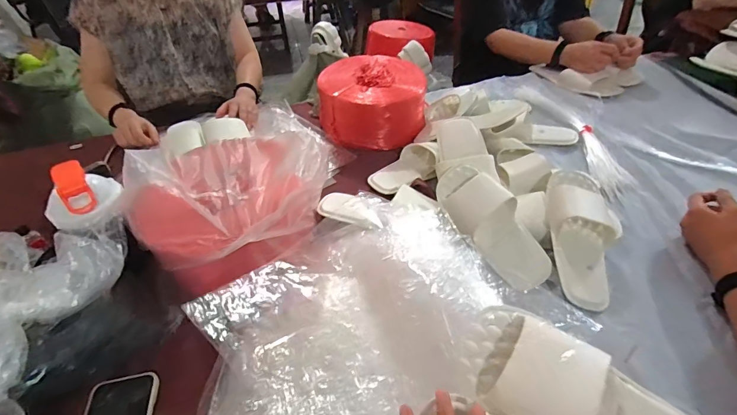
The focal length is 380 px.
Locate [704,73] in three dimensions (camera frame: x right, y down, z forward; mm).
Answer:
(821, -327, 920)

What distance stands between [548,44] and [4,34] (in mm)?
2256

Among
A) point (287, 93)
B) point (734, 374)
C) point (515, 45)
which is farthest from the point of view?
point (287, 93)

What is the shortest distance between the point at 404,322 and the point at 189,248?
0.978 ft

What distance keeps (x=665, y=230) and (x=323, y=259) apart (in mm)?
584

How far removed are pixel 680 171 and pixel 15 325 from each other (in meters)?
1.07

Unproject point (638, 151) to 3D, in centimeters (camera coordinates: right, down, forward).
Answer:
(56.4, -11.7, 78.6)

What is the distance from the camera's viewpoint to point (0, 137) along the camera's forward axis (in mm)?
1316

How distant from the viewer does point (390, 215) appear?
0.61 meters

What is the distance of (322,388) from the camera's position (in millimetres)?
407

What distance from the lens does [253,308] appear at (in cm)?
41.8

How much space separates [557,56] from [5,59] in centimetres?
220.1

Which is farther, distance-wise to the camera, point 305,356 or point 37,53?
point 37,53

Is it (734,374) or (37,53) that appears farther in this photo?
(37,53)

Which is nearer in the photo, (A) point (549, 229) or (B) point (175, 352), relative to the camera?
(B) point (175, 352)

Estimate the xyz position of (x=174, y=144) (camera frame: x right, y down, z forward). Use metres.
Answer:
(-0.408, -0.132, 0.791)

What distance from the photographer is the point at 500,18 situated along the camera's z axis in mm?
1185

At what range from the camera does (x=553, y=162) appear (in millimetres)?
787

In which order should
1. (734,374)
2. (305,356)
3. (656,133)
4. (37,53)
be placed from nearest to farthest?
(305,356)
(734,374)
(656,133)
(37,53)

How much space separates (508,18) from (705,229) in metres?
0.88

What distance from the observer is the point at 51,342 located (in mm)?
449

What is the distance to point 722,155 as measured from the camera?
0.75 meters

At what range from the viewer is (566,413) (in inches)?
12.06
